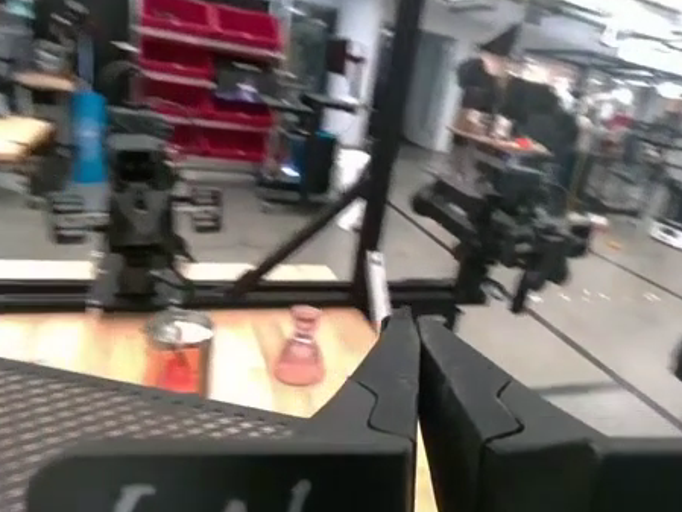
- what is distance of the point at (426, 348) to the camera
(in meters) Answer in JSON.
- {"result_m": 0.09}
- If you measured from the camera, how much farther would the point at (634, 199) be than the point at (164, 22)? (in meters) Answer in JSON.
- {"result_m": 0.93}
- The point at (310, 161) — depth? (in meters) Answer in JSON.
- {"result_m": 4.17}
- Along the viewing direction, how far away is the point at (243, 81)? (in meters) Answer in JSON.
- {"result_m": 3.99}
- Camera distance of the point at (309, 281)? (in meters) Answer in JSON.
- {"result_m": 0.95}
- Find the real distance, not the image one, between the point at (426, 348) and the point at (243, 81). (in meters) Answer in JSON.
- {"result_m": 4.23}
- Depth of the point at (439, 20) from the viewer? (in meters) Answer in JSON.
- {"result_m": 4.08}
